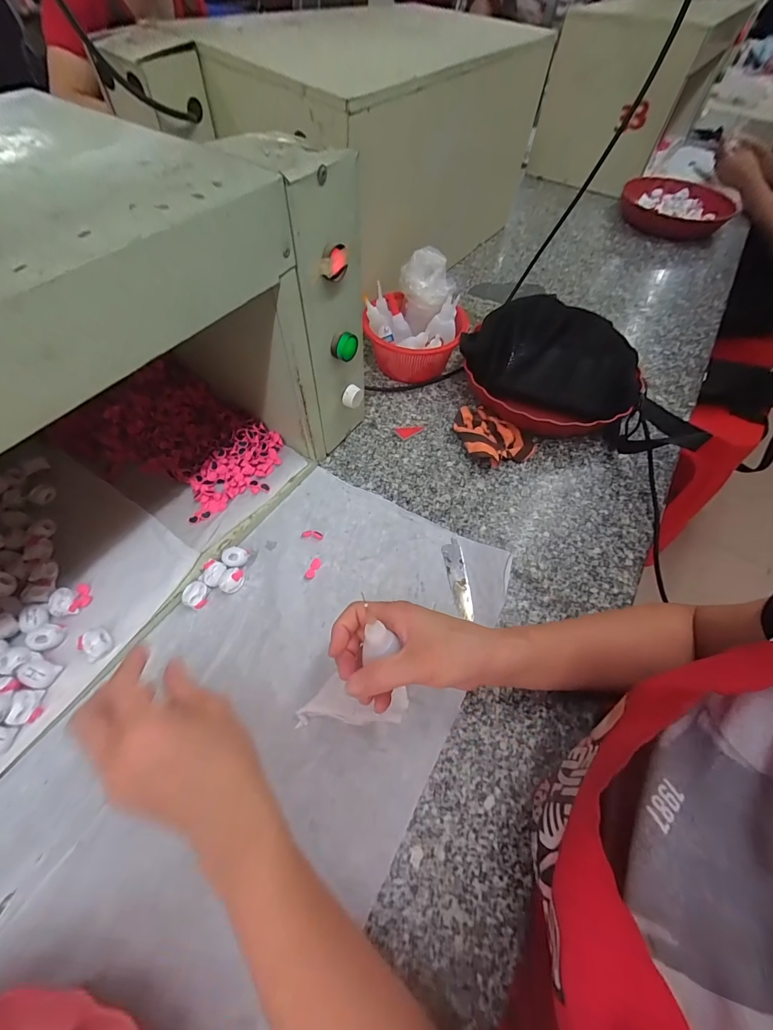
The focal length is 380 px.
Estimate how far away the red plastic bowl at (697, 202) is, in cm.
89.5
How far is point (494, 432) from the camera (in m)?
0.502
